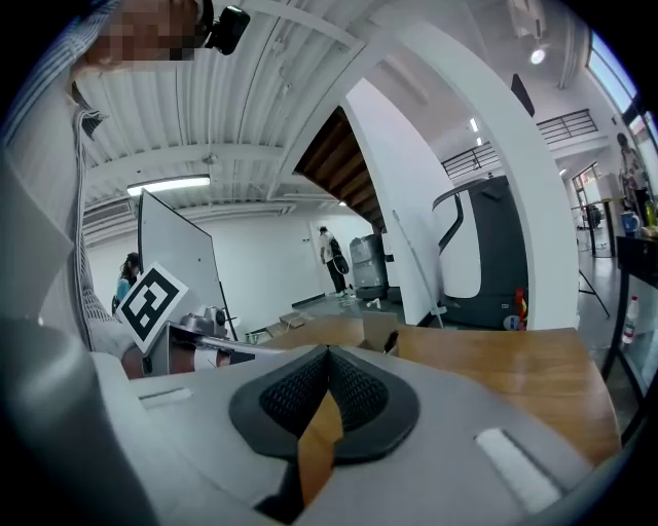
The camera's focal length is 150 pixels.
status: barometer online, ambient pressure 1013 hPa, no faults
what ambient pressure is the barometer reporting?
It's reporting 1013 hPa.
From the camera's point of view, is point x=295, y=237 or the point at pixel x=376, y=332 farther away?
Point x=295, y=237.
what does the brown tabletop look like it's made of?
It looks like wood.
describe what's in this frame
A fisheye view past a gripper with dark textured fingers toward a wooden surface in a white-walled room, with a few people and some equipment in the background.
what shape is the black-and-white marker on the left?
Square, tilted like a diamond
